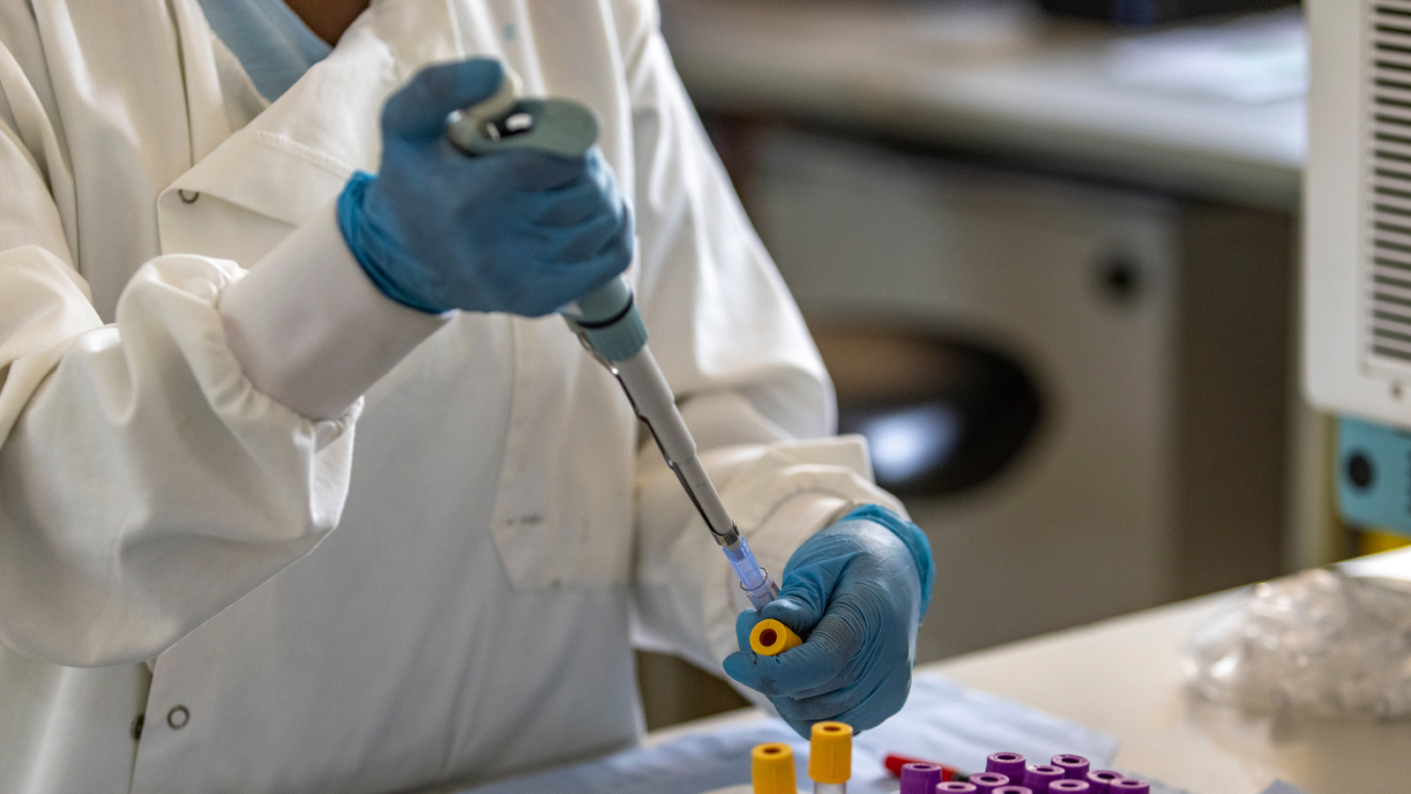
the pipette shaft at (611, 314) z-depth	95.3 centimeters
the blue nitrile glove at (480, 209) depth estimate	90.2 centimeters
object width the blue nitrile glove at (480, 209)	10.4 centimeters
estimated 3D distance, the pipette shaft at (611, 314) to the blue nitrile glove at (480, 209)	8.3 centimeters
